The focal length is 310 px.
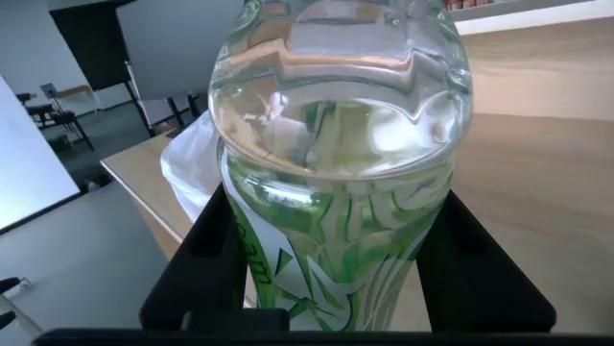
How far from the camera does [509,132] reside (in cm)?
53.2

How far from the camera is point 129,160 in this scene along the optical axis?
2.939 feet

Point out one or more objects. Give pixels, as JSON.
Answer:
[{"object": "bottle", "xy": [336, 144]}]

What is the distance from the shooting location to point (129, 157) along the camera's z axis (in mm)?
920

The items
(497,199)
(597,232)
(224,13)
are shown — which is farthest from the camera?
(224,13)

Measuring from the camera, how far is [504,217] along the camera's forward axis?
0.40 metres

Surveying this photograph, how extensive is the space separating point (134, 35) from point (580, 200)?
3.740 ft

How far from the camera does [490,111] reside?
541 mm

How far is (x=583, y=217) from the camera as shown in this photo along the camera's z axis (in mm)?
371

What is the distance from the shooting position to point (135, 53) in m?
0.98

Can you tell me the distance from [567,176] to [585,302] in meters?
0.24

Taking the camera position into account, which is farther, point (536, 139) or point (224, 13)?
point (224, 13)

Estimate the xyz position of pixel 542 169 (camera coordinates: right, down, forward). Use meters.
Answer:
(0.361, -0.006, 0.476)

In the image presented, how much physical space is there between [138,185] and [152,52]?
1.578ft

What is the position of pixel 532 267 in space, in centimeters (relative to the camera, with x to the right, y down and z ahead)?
(23.6, 9.8, 32.4)

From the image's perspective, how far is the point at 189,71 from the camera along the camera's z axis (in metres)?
0.94

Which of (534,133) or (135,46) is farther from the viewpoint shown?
(135,46)
